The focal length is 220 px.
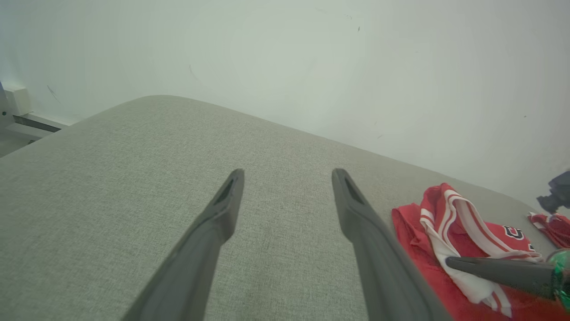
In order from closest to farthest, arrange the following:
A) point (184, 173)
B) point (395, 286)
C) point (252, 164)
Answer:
point (395, 286)
point (184, 173)
point (252, 164)

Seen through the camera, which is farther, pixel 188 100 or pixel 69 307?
pixel 188 100

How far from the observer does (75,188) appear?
215 millimetres

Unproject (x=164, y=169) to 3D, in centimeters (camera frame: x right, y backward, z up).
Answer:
(-15.2, -26.5, 0.1)

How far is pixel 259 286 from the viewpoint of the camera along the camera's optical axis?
188mm

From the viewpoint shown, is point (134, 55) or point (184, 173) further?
point (134, 55)

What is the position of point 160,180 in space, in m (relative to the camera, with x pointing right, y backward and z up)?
(-0.147, -0.249, -0.012)

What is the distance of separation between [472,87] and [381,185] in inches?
19.03

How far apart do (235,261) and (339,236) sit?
0.120 meters

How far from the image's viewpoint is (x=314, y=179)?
32.3cm

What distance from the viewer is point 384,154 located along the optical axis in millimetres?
696

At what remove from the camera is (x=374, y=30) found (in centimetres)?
52.6

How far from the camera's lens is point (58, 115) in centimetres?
67.6

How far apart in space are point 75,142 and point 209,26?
427mm

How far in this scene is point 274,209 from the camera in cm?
25.6

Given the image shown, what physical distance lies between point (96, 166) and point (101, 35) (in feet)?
1.789

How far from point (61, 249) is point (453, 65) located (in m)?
0.814

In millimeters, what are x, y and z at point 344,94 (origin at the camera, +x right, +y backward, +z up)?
(165, -608, 212)

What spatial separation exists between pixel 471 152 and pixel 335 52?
54.2cm

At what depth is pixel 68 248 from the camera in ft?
0.553

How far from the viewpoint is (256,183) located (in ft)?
0.929

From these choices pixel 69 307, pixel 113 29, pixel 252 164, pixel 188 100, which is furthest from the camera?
pixel 113 29

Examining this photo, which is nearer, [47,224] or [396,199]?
[47,224]
